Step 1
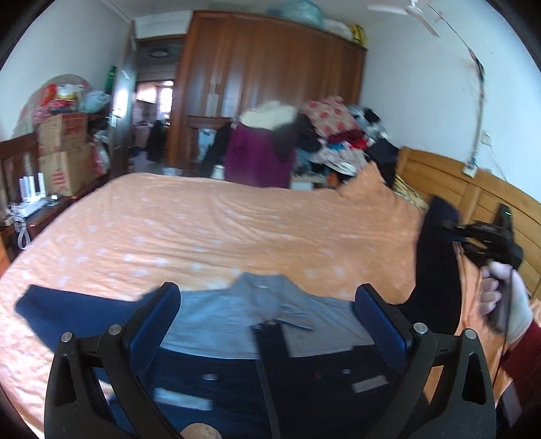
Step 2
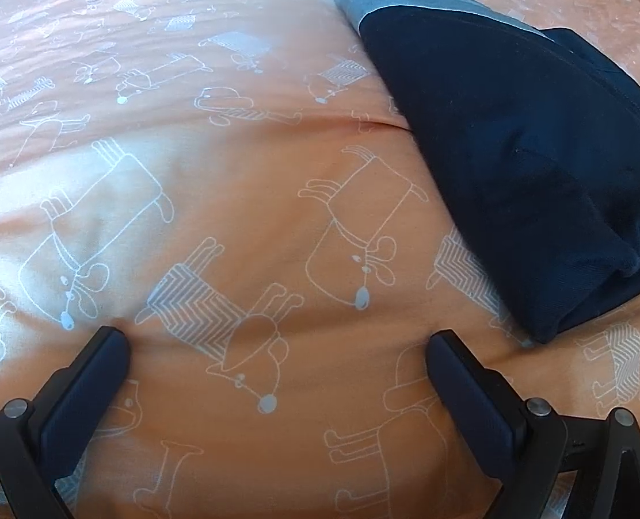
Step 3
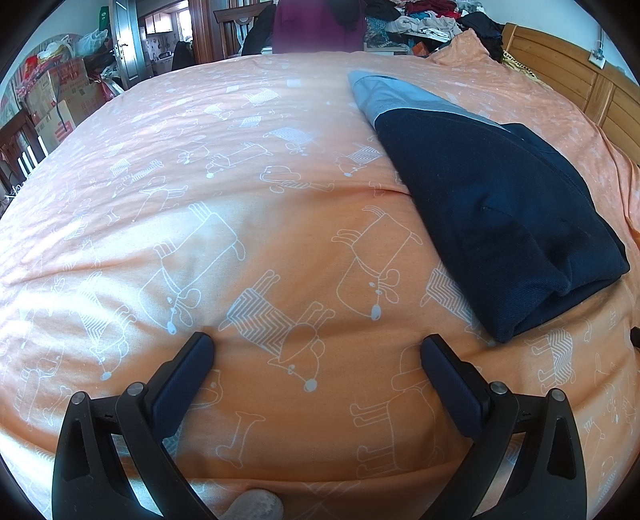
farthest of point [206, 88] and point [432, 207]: point [206, 88]
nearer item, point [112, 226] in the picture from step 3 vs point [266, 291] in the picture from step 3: point [266, 291] in the picture from step 3
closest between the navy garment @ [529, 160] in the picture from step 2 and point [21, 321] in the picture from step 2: point [21, 321] in the picture from step 2
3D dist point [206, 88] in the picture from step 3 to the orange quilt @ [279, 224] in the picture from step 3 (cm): 42.8
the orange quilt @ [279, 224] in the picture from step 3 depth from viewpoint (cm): 13.3
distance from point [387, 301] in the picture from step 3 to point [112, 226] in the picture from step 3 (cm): 19.1
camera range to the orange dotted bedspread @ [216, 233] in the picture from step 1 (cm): 66.0
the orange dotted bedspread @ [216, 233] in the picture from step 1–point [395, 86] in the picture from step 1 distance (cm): 199.6
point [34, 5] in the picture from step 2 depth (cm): 23.8
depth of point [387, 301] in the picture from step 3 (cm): 11.2
